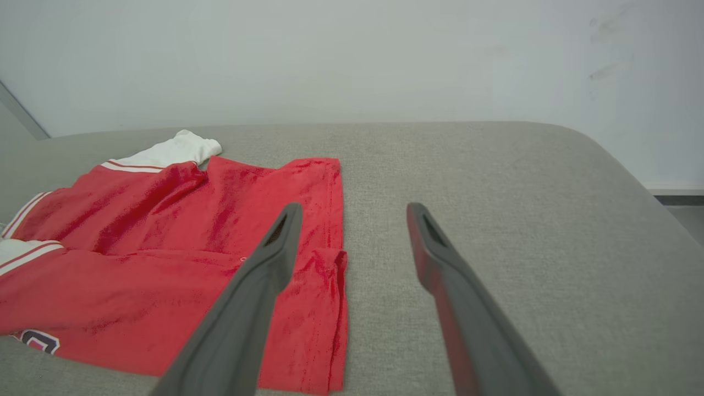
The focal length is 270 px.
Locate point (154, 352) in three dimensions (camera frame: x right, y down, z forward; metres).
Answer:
(-0.151, 0.121, 0.201)

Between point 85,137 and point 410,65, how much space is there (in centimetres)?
65.7

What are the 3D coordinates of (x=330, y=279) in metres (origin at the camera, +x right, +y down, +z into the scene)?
(-0.017, 0.069, 0.222)

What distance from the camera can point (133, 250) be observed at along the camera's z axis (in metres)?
0.264

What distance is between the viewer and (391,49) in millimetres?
527

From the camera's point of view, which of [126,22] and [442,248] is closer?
[442,248]

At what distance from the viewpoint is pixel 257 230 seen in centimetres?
27.4

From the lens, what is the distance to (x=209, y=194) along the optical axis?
0.317 meters

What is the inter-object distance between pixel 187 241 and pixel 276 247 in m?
0.236

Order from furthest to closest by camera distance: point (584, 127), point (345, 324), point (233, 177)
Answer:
point (584, 127) > point (233, 177) > point (345, 324)

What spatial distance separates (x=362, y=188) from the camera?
0.315 meters

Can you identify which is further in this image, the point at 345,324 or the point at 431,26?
the point at 431,26

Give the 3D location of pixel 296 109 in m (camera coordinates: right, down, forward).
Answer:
(-0.127, -0.197, 0.627)

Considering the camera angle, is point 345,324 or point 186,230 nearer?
point 345,324

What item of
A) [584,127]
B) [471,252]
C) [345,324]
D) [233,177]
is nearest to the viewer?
[345,324]

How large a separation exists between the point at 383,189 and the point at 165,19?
1.893 ft

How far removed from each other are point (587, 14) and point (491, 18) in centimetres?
16.8

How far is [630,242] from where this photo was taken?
249 millimetres

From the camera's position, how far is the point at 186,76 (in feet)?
1.967

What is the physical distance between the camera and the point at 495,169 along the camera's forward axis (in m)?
0.336

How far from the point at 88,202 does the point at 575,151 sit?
2.090 feet

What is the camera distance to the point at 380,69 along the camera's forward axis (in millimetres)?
552

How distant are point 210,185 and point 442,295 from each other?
299 millimetres
